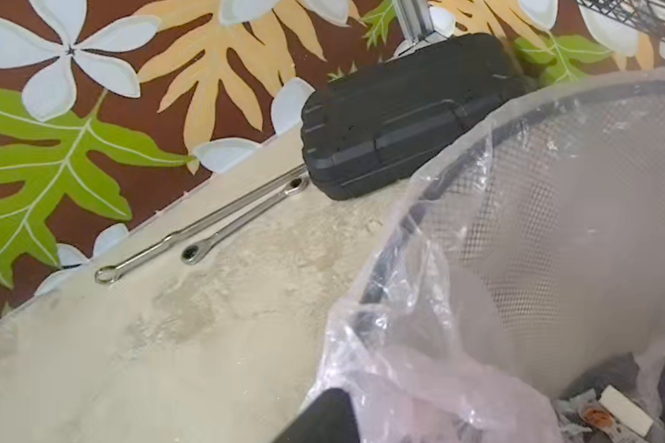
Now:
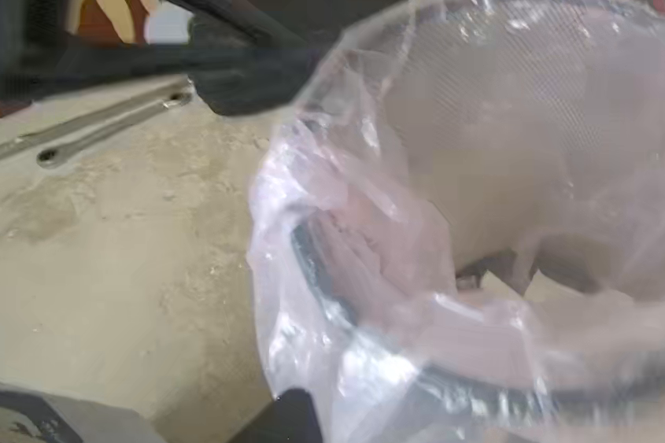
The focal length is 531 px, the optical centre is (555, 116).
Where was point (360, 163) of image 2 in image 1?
[430, 362]
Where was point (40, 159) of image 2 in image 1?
[184, 256]
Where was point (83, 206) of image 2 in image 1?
[219, 304]
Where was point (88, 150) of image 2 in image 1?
[223, 244]
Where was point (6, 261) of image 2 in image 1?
[156, 364]
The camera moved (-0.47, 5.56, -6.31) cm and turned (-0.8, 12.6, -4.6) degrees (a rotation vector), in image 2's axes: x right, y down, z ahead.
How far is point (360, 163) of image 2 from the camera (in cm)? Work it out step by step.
Match in image 1: (430, 362)
Lens distortion: small, but non-square pixels can throw off triangulation
Estimated depth ≈ 24.2 cm
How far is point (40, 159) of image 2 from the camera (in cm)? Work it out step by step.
Match in image 1: (184, 256)
Lens distortion: small, but non-square pixels can throw off triangulation
Estimated depth ≈ 53.1 cm
